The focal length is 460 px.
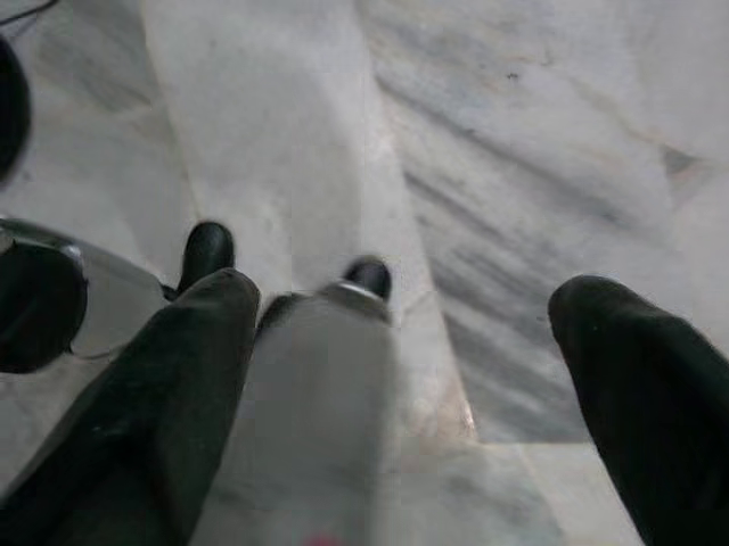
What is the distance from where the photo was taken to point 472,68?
1.945ft

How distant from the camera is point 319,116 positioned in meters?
0.61

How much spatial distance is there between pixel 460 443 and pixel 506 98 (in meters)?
0.46

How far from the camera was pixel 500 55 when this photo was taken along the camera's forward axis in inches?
23.22

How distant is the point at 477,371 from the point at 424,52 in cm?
42.3

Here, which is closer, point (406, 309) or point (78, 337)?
point (78, 337)

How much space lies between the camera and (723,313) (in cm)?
58.6

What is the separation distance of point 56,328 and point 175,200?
1.182ft

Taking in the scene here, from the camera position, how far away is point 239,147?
0.61 meters

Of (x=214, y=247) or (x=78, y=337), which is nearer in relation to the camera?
(x=78, y=337)

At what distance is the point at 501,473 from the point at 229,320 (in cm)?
62.2

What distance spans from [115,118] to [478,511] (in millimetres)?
723

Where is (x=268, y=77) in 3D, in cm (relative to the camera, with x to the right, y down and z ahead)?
(-12.6, -25.2, 60.8)

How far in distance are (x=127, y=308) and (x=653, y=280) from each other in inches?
23.87

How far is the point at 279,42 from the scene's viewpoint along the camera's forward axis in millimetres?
605

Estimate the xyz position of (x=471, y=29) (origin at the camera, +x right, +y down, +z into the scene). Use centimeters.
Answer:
(13.9, -30.9, 59.0)

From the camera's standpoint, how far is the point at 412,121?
60.0 centimetres

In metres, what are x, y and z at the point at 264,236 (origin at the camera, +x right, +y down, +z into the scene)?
(-0.133, -0.043, 0.619)

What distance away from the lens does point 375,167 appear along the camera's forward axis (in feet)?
1.99

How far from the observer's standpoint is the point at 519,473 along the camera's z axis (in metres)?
0.60

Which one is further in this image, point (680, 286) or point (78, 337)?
point (680, 286)
